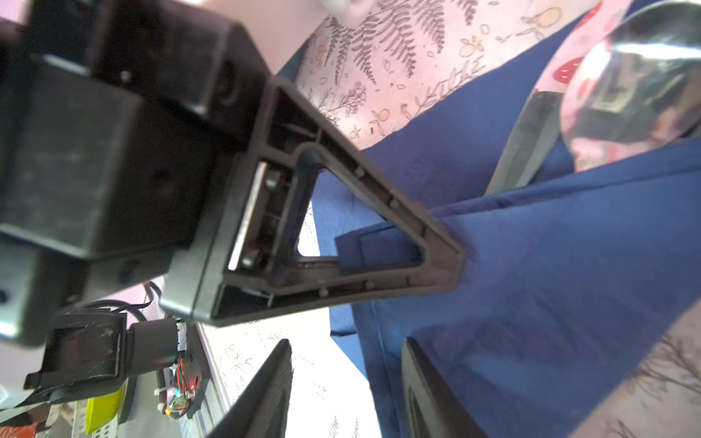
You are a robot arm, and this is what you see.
How far forward of the tool tip is the shiny spoon bowl seen at (631,101), along the tool axis (centimetres)?
2.5 cm
The shiny spoon bowl seen at (631,101): left or right of the hand?
Right
